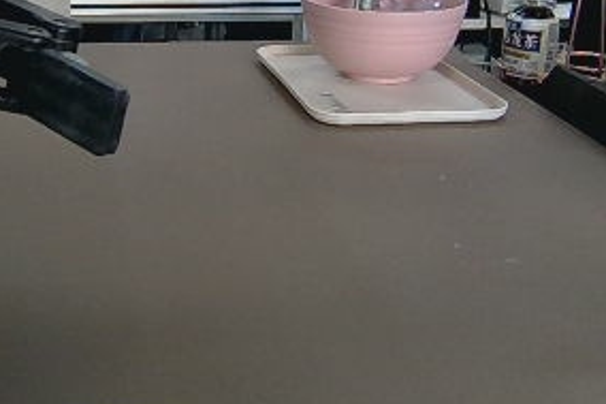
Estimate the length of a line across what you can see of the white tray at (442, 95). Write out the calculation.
True span: about 25.2 cm
Edges: (281, 79), (507, 108)
Span in the image = sqrt((507 - 281)^2 + (108 - 79)^2) = 228 px
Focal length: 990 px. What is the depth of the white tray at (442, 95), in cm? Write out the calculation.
Distance from the camera = focal length * true span / span in the image = 990 * 25.2 / 228 = 109.4 cm
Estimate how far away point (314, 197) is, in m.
0.840
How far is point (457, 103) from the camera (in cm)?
109.9
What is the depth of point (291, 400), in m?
0.551
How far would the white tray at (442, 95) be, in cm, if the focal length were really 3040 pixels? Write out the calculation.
Distance from the camera = focal length * true span / span in the image = 3040 * 25.2 / 228 = 336.0 cm
